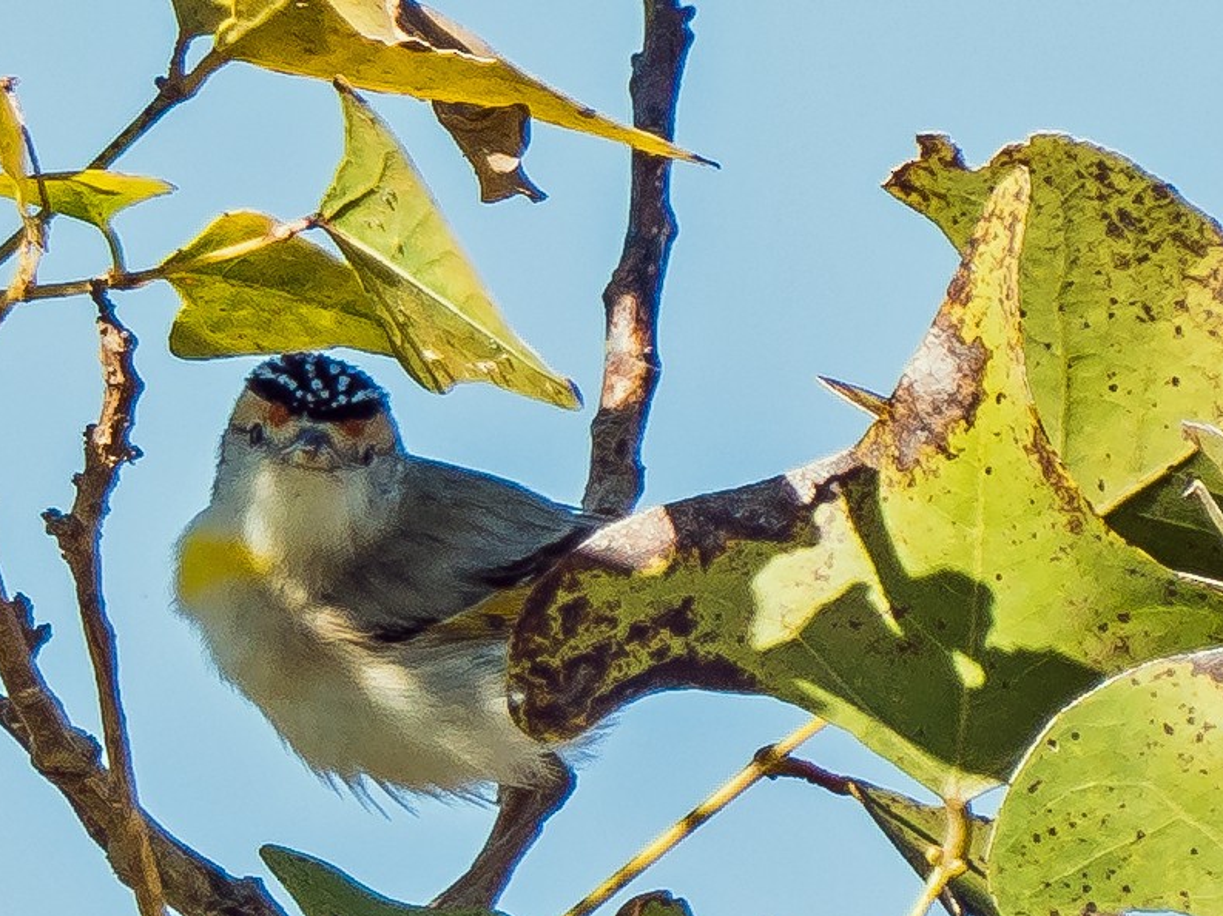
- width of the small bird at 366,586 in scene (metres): 0.04
